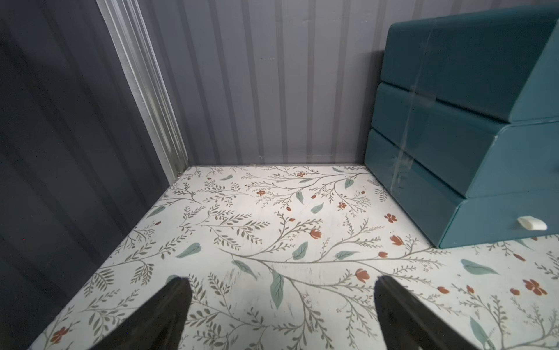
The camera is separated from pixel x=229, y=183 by 39.3 cm.
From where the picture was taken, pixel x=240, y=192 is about 37.0 cm away.
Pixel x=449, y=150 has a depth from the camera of 21.2 cm.
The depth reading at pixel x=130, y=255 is 27.1 cm.
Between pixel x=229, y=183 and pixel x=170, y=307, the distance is 32.2 cm.
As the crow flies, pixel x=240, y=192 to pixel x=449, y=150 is 30.7 cm.
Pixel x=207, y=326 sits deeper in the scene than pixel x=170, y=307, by 11.9 cm.
